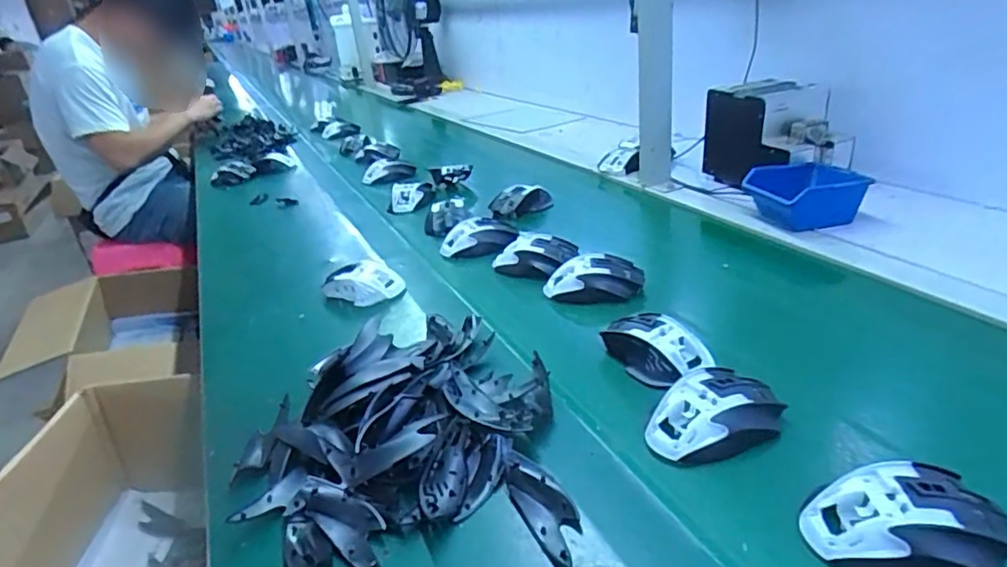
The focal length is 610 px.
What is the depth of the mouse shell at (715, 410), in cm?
48.2
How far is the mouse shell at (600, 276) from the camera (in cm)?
71.1
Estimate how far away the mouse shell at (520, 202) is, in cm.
98.7
